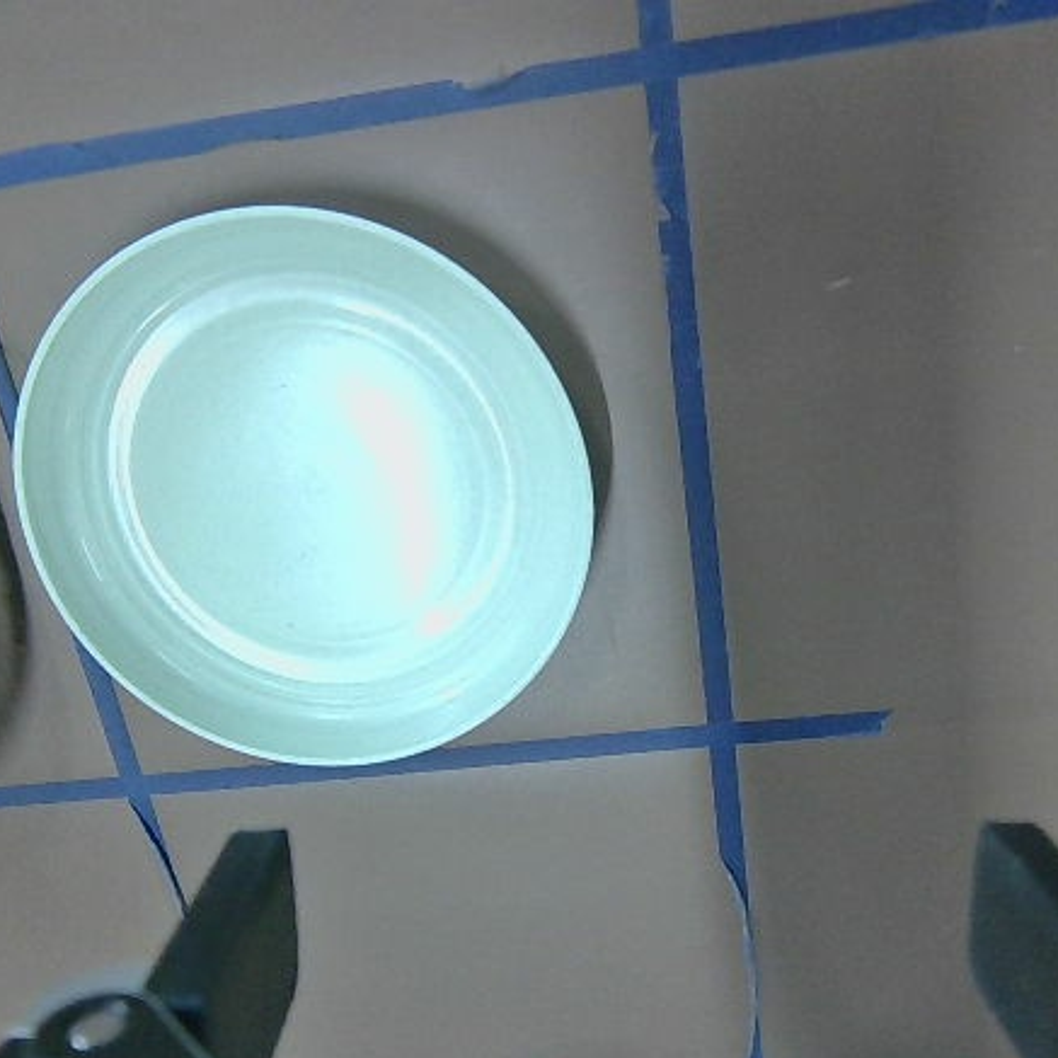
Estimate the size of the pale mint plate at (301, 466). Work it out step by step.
True span: about 19.6 cm
Opposite edges: (93, 274), (514, 695)
Span in the image = sqrt((514 - 93)^2 + (695 - 274)^2) = 595 px
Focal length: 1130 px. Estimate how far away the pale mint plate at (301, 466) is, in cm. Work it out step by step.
Distance from the camera = focal length * true span / span in the image = 1130 * 19.6 / 595 = 37.2 cm
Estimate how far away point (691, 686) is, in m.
0.425
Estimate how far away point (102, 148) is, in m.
0.364
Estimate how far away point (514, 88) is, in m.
0.348
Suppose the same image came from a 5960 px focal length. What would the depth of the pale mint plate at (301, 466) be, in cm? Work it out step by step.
Distance from the camera = focal length * true span / span in the image = 5960 * 19.6 / 595 = 196.3 cm
